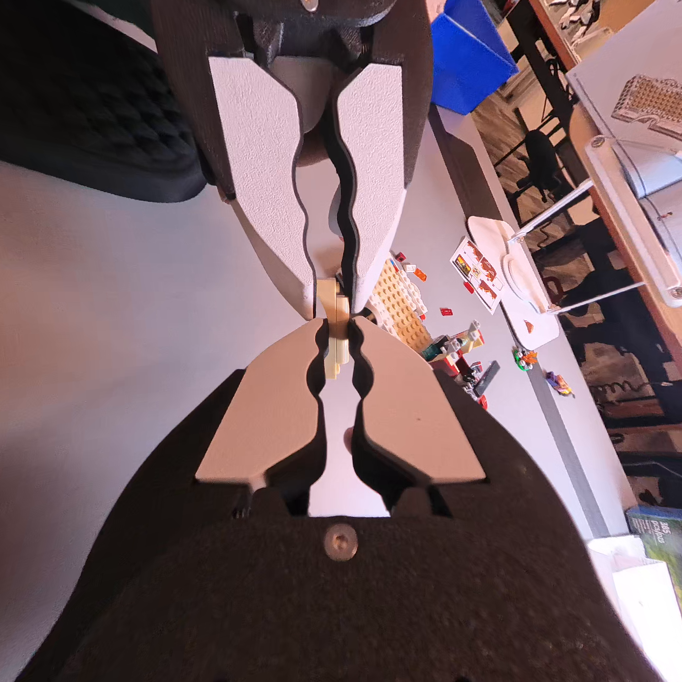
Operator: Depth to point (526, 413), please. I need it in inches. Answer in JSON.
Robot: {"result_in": 14.4}
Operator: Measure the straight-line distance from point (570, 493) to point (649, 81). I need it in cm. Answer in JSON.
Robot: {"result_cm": 47.4}
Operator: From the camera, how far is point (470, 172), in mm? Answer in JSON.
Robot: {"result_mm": 521}
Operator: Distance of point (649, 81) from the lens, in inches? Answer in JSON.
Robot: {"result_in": 12.0}
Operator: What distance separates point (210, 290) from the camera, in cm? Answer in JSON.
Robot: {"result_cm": 19.5}
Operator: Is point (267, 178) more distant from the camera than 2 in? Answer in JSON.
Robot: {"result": true}
